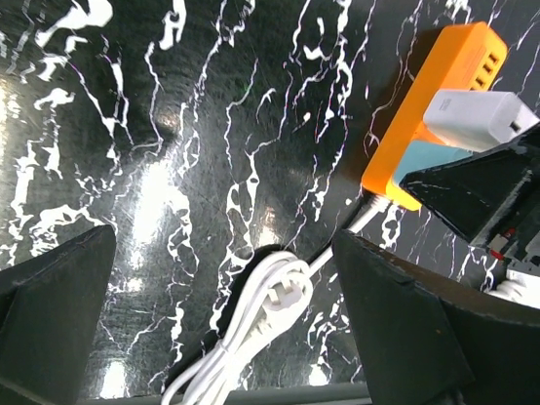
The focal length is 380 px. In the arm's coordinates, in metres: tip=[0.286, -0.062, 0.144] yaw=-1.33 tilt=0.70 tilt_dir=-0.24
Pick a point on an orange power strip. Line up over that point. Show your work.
Orange power strip: pixel (465, 59)
Where the gripper would land: (157, 169)
Gap right in the image ≈ 0.242 m
Gap up in the image ≈ 0.083 m
Image right, in the arm's axes = (cos(yaw), sin(yaw)) = (cos(-1.33), sin(-1.33)) = (0.238, -0.971)
Image up, in the arm's axes = (-sin(yaw), cos(yaw)) = (0.971, 0.238)
Move = gap right × image right + gap up × image up = 0.242 × (0.238, -0.971) + 0.083 × (0.971, 0.238) = (0.138, -0.215) m
New position = tip + move = (0.286, -0.062) + (0.138, -0.215) = (0.424, -0.277) m
Distance to move = √(0.138² + (-0.215)²) = 0.255 m
Lined up already (within 0.02 m)? 0.255 ≥ 0.02, so no
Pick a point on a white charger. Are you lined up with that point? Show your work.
White charger: pixel (476, 121)
Where the gripper would land: (157, 169)
Gap right in the image ≈ 0.210 m
Gap up in the image ≈ 0.037 m
Image right, in the arm's axes = (cos(yaw), sin(yaw)) = (cos(-1.33), sin(-1.33)) = (0.238, -0.971)
Image up, in the arm's axes = (-sin(yaw), cos(yaw)) = (0.971, 0.238)
Move = gap right × image right + gap up × image up = 0.210 × (0.238, -0.971) + 0.037 × (0.971, 0.238) = (0.086, -0.195) m
New position = tip + move = (0.286, -0.062) + (0.086, -0.195) = (0.372, -0.257) m
Distance to move = √(0.086² + (-0.195)²) = 0.213 m
Lined up (within 0.02 m)? 0.213 ≥ 0.02, so no
